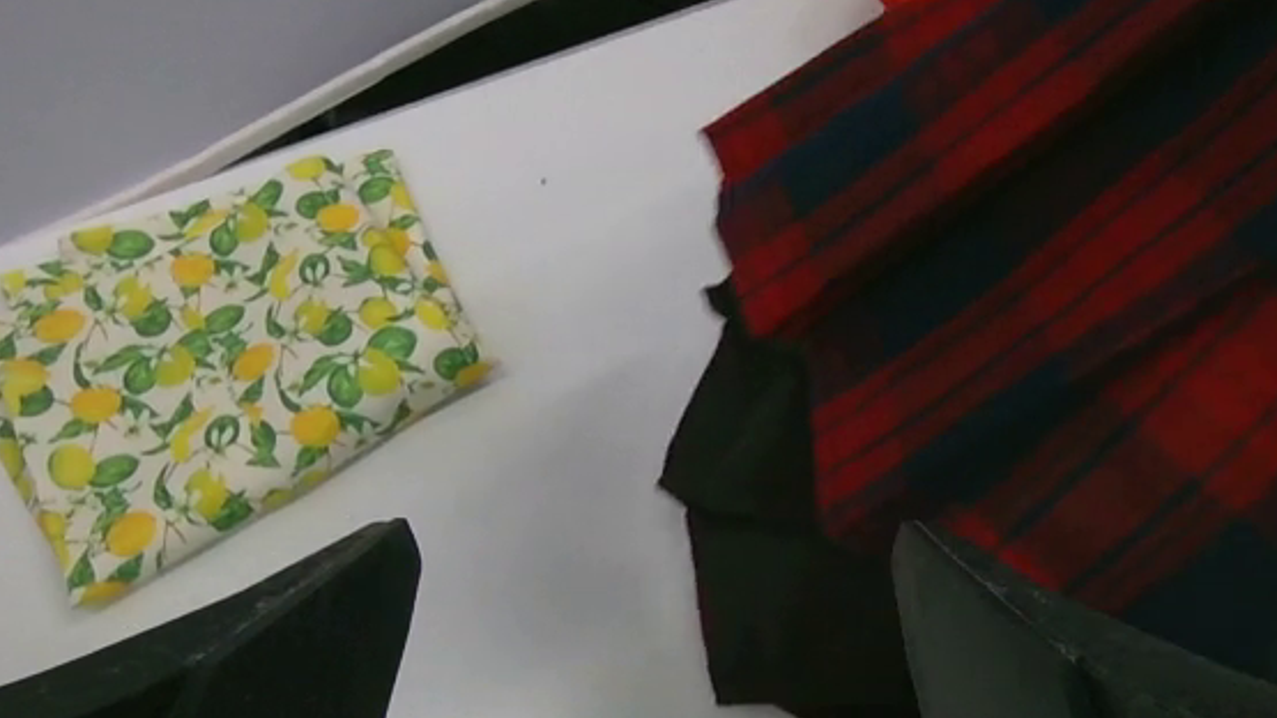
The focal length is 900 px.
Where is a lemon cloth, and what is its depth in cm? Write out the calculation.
Pixel: (166, 378)
Opposite edges: (2, 461), (429, 240)
Apparent span = √((429 - 2)² + (461 - 240)²) = 481 px
Real span ≈ 24.6 cm
Distance from the camera = focal length · real span / apparent span = 900 · 24.6 / 481 = 46.0 cm
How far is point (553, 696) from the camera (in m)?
0.44
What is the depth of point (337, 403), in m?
0.46
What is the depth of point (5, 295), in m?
0.49
